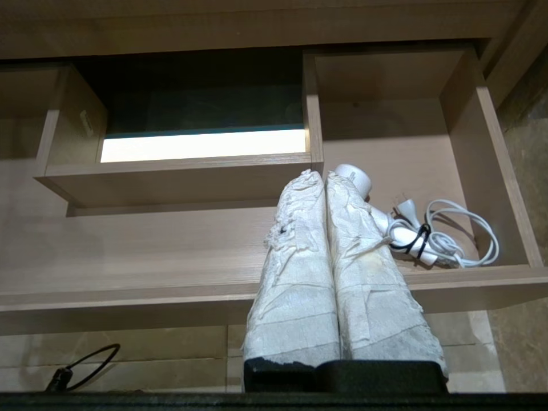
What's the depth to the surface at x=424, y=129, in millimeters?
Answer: About 644 millimeters
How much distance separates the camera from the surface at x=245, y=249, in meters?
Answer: About 0.581 meters
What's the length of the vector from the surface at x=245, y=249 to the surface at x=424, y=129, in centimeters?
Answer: About 37.8 centimeters
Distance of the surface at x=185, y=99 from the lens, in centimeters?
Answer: About 75.2 centimeters
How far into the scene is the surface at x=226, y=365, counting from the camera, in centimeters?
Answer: About 72.7 centimeters
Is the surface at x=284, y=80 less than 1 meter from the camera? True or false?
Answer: True
